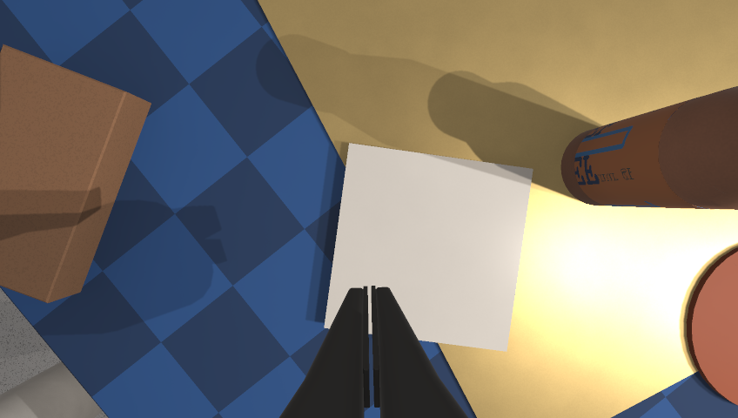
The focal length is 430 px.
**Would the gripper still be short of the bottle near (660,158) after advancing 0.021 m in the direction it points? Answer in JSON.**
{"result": true}

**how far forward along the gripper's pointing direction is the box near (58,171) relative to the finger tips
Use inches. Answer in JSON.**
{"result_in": 3.7}

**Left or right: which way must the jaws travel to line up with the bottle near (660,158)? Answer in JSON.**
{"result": "right"}

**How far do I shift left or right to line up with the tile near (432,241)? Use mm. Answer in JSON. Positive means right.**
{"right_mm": 35}

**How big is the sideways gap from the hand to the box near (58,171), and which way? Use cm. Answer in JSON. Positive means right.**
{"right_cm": -14.8}

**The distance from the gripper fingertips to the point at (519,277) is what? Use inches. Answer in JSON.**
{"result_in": 5.5}

